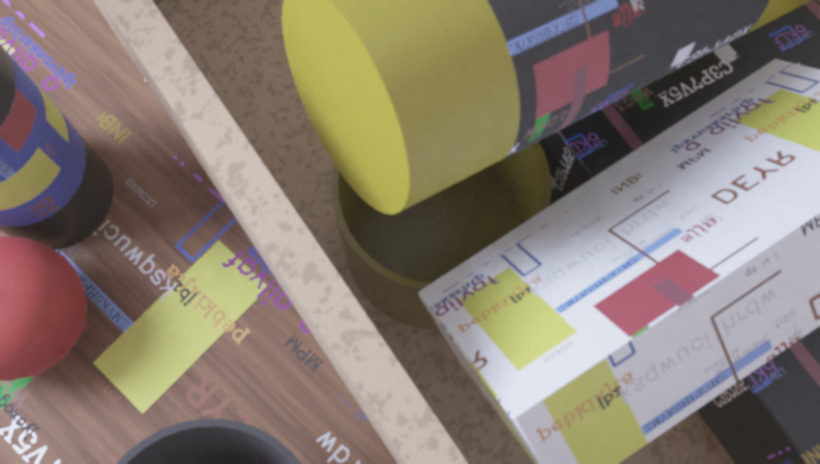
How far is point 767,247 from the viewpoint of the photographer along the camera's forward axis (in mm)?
253

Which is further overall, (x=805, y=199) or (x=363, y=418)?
(x=363, y=418)

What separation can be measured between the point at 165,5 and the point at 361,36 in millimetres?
278

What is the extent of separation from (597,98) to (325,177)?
195 millimetres

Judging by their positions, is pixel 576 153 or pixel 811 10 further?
pixel 811 10

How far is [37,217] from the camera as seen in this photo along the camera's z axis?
39.2 centimetres

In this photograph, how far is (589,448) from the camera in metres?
0.26

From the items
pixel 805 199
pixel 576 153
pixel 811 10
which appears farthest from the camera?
pixel 811 10

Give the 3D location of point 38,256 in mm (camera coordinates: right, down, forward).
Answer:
(-165, 11, 381)

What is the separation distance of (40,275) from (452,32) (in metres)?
0.23

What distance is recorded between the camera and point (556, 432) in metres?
0.25

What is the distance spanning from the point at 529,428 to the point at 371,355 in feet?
0.17

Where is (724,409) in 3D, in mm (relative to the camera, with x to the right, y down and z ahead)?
(124, 70, 338)

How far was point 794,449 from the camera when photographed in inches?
11.97

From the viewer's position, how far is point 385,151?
0.25 m

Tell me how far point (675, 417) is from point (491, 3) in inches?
5.41

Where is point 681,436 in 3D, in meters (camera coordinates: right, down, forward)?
(0.127, 0.096, 0.403)

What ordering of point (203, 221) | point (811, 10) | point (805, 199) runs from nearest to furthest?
point (805, 199)
point (811, 10)
point (203, 221)

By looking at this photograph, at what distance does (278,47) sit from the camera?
465 millimetres

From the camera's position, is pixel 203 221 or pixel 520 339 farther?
pixel 203 221

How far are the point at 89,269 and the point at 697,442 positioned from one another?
0.31 meters

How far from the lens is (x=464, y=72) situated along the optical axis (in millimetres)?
242

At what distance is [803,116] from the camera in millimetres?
298
